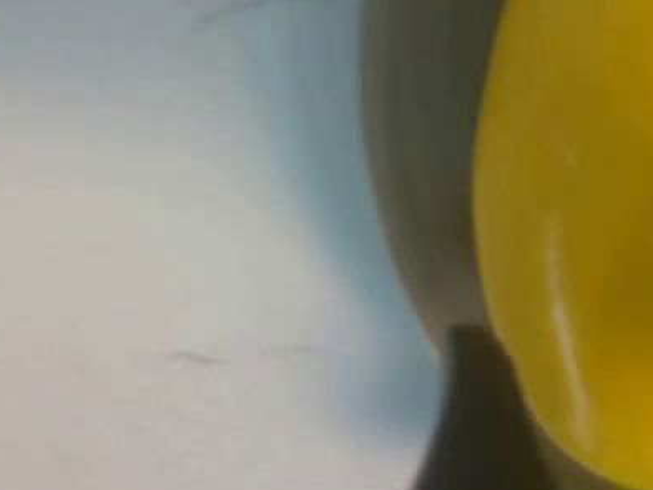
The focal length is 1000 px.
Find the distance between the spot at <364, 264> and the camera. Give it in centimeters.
19.4
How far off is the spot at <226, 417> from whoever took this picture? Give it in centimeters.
21.1
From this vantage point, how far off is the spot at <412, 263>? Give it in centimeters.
18.9
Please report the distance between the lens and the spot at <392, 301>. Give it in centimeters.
19.6
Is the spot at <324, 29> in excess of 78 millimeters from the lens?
Yes
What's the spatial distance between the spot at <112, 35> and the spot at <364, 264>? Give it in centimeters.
6.4
